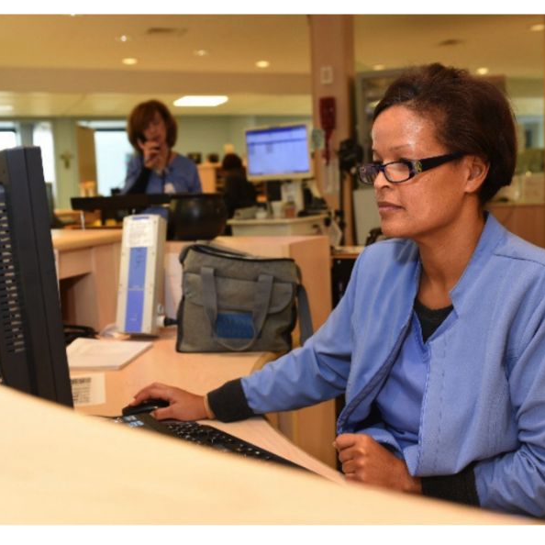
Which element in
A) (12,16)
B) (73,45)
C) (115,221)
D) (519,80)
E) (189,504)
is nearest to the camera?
(189,504)

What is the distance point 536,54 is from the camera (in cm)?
1056

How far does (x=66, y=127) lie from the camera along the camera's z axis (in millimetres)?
13914

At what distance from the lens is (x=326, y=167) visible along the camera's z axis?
639cm

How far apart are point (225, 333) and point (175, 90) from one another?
8.87 metres

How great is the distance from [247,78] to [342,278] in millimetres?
8201

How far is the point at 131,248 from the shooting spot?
91.2 inches

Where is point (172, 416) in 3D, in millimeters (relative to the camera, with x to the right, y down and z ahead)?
(-198, 286, 1526)

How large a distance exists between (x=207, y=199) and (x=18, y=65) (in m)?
7.62

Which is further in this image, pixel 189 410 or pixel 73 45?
pixel 73 45

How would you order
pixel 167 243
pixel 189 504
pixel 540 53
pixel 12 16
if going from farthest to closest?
1. pixel 540 53
2. pixel 12 16
3. pixel 167 243
4. pixel 189 504

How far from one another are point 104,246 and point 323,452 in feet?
3.22

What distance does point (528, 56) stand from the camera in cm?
1072

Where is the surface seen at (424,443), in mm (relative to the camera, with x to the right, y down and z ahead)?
(243, 274, 1227)

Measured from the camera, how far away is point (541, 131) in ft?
54.7

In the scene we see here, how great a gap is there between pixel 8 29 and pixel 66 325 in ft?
17.9

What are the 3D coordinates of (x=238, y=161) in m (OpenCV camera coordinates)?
(-0.36, -1.16, 7.95)

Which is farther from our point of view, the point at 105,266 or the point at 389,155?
the point at 105,266

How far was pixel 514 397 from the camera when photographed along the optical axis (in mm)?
1210

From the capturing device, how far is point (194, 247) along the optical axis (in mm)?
2100

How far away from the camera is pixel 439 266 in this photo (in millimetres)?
1357

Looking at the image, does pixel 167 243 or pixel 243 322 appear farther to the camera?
pixel 167 243

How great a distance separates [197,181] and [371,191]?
1.44m
